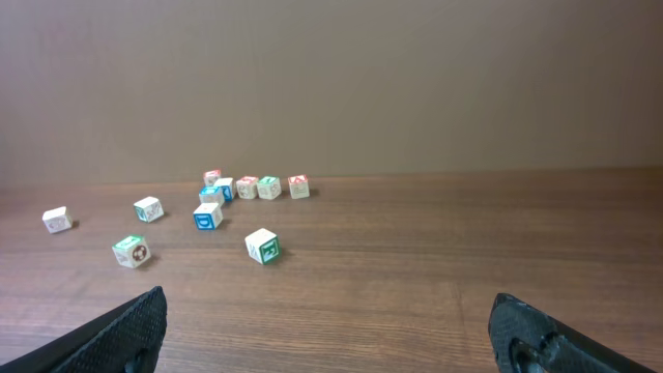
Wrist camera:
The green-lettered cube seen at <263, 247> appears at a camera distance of forty-one centimetres.
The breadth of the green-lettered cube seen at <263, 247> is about four centimetres.
